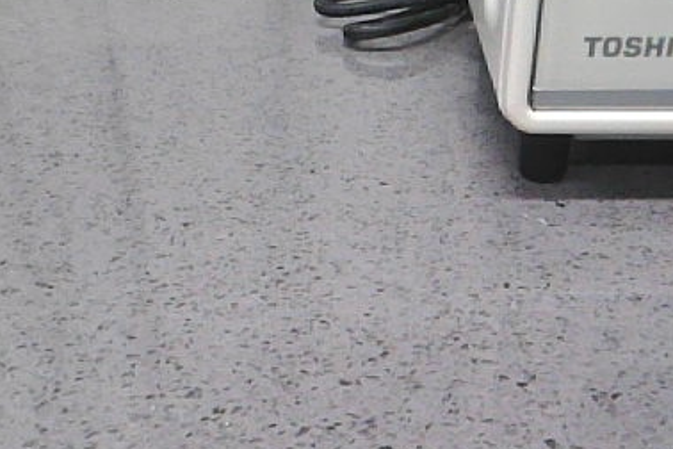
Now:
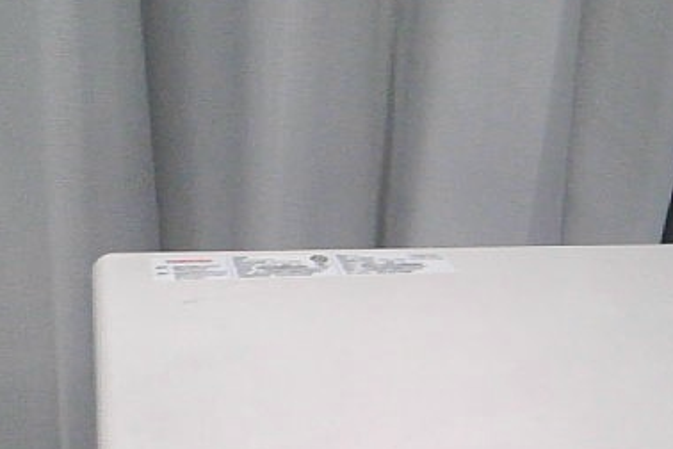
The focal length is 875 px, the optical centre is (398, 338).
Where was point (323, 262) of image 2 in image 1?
out of view
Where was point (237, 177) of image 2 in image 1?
out of view
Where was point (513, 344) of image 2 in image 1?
out of view
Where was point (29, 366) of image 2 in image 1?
out of view
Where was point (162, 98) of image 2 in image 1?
out of view
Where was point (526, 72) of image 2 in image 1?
out of view
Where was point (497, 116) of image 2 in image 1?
out of view
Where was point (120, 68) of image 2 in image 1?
out of view
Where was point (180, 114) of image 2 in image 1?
out of view
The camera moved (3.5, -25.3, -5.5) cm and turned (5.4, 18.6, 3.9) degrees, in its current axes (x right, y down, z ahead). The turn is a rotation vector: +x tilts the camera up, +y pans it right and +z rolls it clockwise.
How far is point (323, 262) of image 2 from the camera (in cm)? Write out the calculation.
In image 1: out of view, so can't triangulate
Estimated depth: about 43.3 cm
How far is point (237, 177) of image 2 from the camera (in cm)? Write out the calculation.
In image 1: out of view, so can't triangulate
Estimated depth: about 49.2 cm
